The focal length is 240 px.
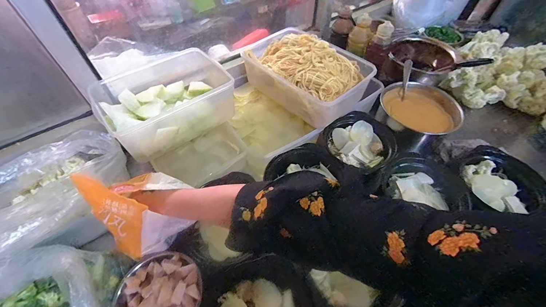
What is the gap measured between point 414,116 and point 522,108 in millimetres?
384

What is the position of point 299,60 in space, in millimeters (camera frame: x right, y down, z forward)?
(64, -224, 589)

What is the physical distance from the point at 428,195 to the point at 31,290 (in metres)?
0.774

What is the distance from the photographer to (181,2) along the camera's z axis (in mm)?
1247

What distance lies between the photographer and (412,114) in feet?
2.280

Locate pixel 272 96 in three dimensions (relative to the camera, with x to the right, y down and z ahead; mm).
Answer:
(0, -153, 656)

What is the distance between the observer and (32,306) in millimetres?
410

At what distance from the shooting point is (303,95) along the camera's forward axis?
0.564 metres

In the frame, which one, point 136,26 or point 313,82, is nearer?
point 313,82

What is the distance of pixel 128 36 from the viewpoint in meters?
1.233

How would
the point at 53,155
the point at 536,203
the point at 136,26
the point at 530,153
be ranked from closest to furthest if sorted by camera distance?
the point at 53,155, the point at 536,203, the point at 530,153, the point at 136,26

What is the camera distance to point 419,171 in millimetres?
571

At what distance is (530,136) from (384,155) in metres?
0.515

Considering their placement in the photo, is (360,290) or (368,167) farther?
(368,167)

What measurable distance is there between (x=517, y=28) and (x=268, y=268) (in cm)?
263.3

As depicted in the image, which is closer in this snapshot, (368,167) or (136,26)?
(368,167)

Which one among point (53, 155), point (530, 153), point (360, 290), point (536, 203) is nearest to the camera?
point (360, 290)

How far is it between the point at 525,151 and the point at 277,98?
0.770 m

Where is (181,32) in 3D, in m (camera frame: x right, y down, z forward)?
(-0.484, -0.643, 1.296)

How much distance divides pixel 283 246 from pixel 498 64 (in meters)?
0.938

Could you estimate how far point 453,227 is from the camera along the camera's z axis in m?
0.185

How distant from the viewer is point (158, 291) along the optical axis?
0.377 m

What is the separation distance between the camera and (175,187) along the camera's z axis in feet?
1.281
